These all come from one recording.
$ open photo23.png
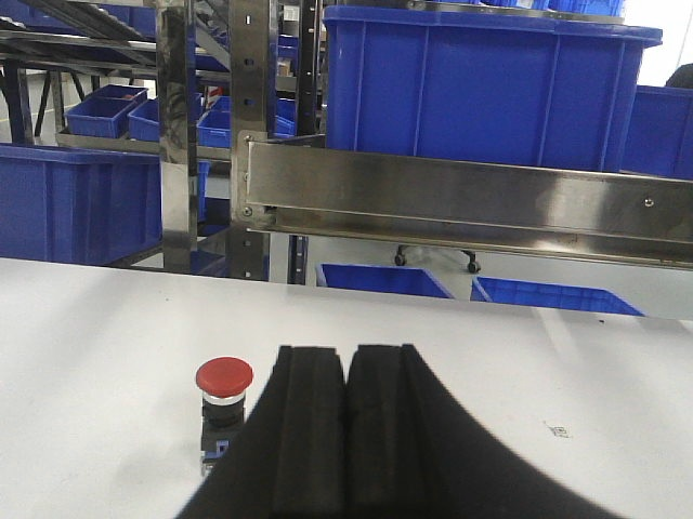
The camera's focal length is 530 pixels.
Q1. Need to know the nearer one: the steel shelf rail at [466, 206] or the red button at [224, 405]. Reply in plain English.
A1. Between the steel shelf rail at [466, 206] and the red button at [224, 405], the one closer to the camera is the red button.

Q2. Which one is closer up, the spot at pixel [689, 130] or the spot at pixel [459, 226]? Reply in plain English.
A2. For the spot at pixel [689, 130] versus the spot at pixel [459, 226], closer to the camera is the spot at pixel [459, 226].

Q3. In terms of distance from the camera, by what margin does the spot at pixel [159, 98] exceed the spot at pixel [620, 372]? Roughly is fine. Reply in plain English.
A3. Along the optical axis, the spot at pixel [159, 98] is offset behind the spot at pixel [620, 372] by 15 cm.

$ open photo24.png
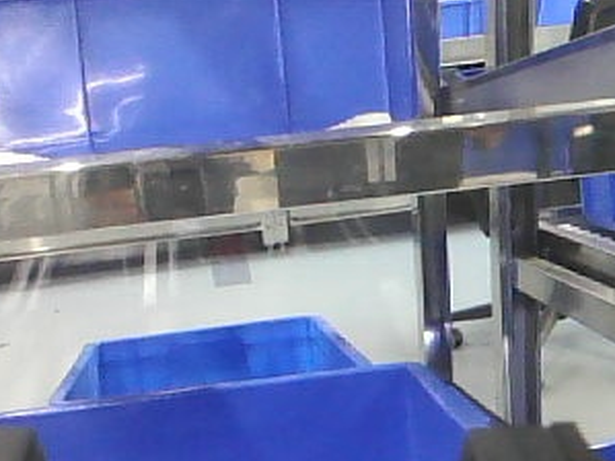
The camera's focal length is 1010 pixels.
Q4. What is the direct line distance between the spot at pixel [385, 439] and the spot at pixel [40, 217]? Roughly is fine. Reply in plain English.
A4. The distance separating the spot at pixel [385, 439] and the spot at pixel [40, 217] is roughly 51 cm.

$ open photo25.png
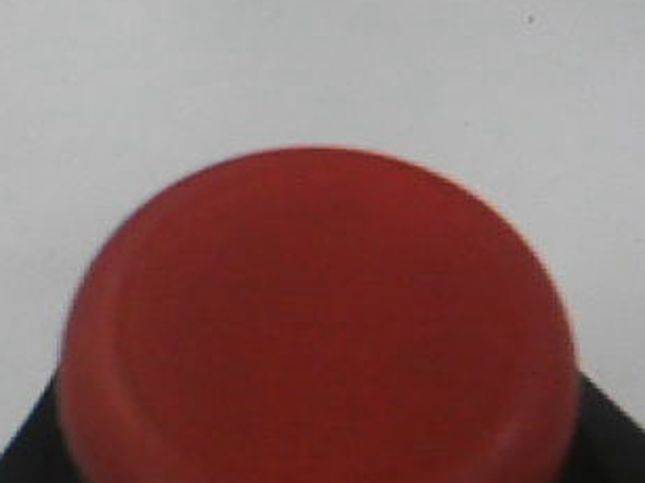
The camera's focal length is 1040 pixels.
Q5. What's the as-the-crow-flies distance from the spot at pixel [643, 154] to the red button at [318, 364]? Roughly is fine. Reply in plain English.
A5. Straight-line distance, the spot at pixel [643, 154] to the red button at [318, 364]: 13 cm.

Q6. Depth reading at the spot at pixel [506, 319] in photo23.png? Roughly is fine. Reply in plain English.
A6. The distance from the camera to the spot at pixel [506, 319] in photo23.png comes out to 62 cm.

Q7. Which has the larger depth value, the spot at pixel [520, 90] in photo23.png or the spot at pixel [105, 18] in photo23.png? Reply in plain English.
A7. Of the spot at pixel [520, 90] in photo23.png and the spot at pixel [105, 18] in photo23.png, the camera is farther from the spot at pixel [105, 18] in photo23.png.

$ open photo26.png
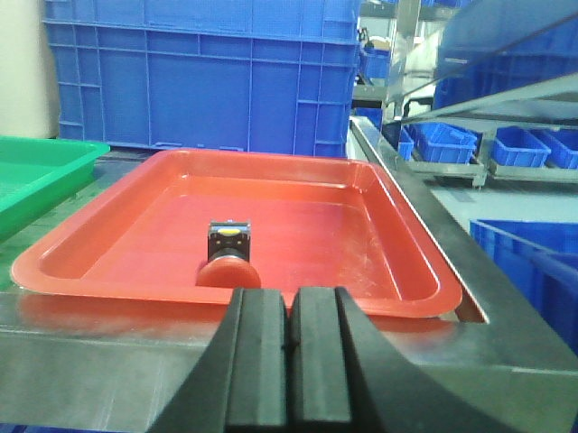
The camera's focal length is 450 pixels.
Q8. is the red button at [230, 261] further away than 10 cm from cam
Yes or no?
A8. yes

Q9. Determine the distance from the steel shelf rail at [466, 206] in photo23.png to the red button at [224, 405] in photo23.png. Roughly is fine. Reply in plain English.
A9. The distance of the steel shelf rail at [466, 206] in photo23.png from the red button at [224, 405] in photo23.png is about 35 cm.

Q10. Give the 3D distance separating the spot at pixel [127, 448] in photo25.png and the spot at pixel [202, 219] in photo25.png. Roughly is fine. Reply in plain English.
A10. In the real scene, the spot at pixel [127, 448] in photo25.png and the spot at pixel [202, 219] in photo25.png are separated by 2 cm, point to point.

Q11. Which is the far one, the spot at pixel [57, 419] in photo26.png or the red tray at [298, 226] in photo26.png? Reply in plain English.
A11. Between the red tray at [298, 226] in photo26.png and the spot at pixel [57, 419] in photo26.png, the one that lies farther from the camera is the red tray at [298, 226] in photo26.png.

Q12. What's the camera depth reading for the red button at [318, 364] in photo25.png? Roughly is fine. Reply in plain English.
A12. As far as I can tell, the red button at [318, 364] in photo25.png is 8 cm from the camera.

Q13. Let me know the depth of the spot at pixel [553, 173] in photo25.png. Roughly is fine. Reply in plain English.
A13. The camera is separated from the spot at pixel [553, 173] in photo25.png by 19 cm.

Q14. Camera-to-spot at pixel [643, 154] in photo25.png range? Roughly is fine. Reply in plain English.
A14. The estimated depth of the spot at pixel [643, 154] in photo25.png from the camera is 19 cm.

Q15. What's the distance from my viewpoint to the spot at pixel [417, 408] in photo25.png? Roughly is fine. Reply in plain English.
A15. The spot at pixel [417, 408] in photo25.png lies at roughly 8 cm from the camera.

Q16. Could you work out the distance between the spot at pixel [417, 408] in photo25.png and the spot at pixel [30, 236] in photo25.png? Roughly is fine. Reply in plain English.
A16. The spot at pixel [417, 408] in photo25.png and the spot at pixel [30, 236] in photo25.png sit about 11 cm from each other.

